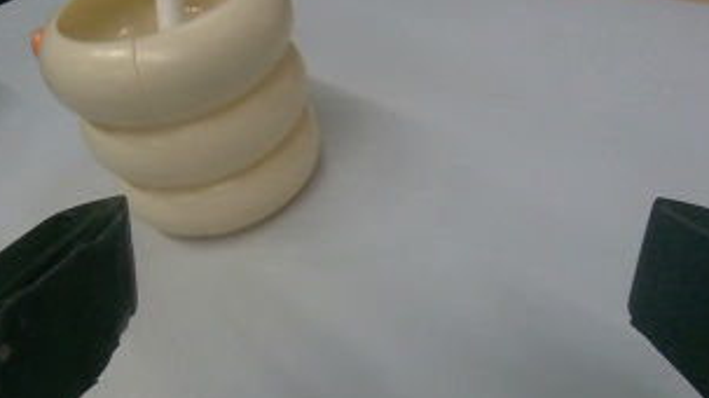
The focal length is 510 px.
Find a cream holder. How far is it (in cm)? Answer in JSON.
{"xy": [186, 94], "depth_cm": 17.8}
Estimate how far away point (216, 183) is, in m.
0.210
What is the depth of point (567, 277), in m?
0.191
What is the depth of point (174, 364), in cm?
19.5
